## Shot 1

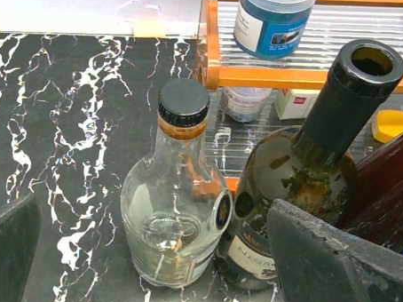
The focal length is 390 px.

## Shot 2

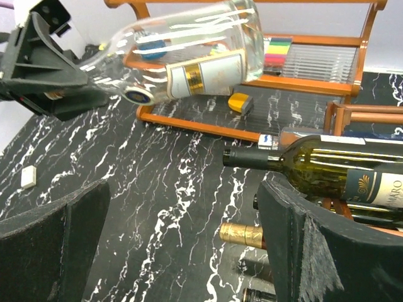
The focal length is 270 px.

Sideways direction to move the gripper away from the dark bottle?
left
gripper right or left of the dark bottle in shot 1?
left
